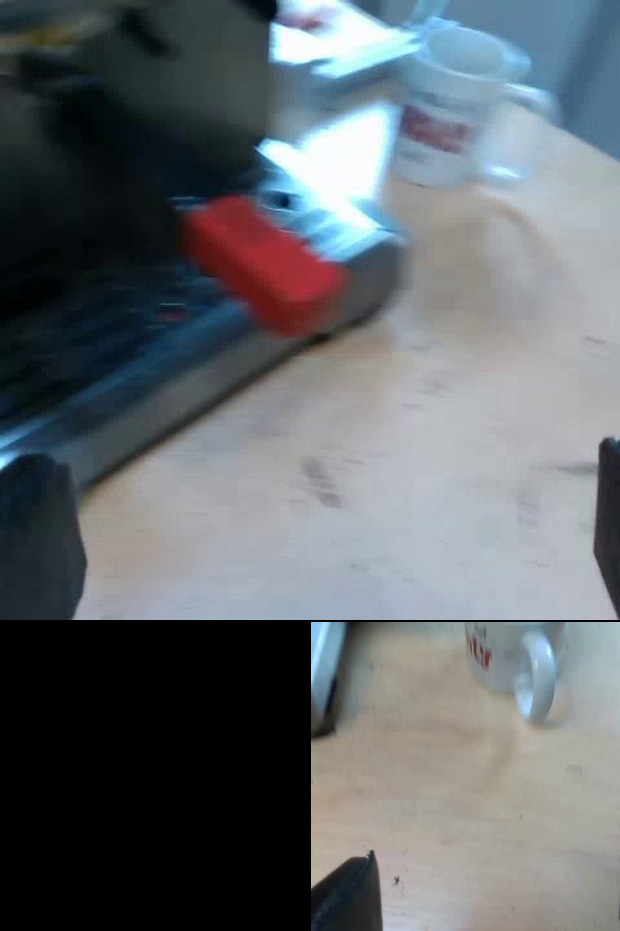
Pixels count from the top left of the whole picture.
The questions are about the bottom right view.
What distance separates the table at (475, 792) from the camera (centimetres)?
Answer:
35.9 centimetres.
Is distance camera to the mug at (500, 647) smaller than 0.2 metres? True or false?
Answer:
False.
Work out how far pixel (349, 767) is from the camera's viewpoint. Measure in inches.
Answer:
14.7 inches.
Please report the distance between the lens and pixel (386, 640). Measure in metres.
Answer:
0.429 metres.
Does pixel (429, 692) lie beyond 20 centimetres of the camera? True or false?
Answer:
True.
